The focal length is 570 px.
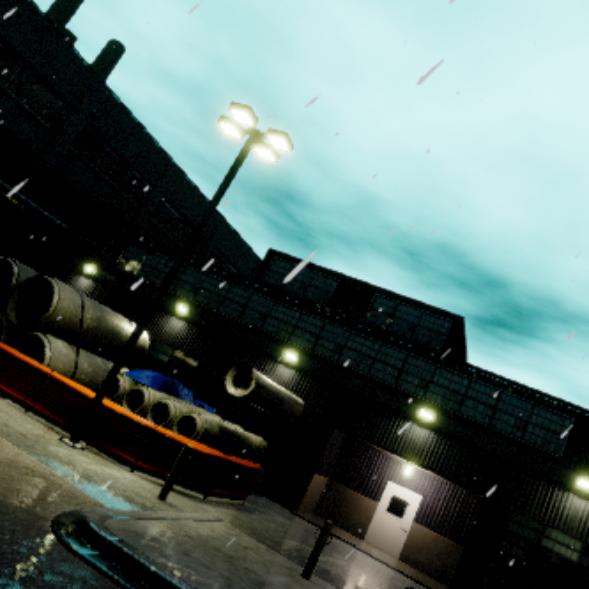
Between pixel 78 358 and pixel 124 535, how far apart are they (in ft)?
39.7

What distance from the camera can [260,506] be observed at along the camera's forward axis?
1952cm

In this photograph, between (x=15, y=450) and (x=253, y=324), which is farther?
(x=253, y=324)

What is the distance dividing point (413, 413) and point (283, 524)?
653 cm

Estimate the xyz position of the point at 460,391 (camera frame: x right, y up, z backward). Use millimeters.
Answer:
(6521, -3769, -21440)

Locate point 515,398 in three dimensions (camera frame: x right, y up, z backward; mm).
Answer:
(8407, -3942, -20672)

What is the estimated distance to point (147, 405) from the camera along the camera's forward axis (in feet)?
62.4

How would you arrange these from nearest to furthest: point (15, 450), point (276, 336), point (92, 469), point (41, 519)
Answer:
point (41, 519), point (15, 450), point (92, 469), point (276, 336)

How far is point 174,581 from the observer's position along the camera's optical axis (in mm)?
8338

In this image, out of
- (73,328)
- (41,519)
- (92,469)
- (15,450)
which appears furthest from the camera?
(73,328)

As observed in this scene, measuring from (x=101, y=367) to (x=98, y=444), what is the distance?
6.57 meters

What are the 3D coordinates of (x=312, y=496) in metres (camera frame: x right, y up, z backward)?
(0.83, -7.96, -22.69)

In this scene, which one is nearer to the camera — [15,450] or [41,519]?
[41,519]

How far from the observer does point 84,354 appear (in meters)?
21.0

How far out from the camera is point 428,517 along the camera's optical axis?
864 inches

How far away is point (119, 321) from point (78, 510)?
43.1ft

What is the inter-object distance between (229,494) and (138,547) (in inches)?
325

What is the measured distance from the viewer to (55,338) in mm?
20140

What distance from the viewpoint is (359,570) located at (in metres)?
16.5

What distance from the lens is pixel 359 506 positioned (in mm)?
22956

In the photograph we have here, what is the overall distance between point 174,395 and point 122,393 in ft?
7.59

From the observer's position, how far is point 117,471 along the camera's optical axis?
14616mm
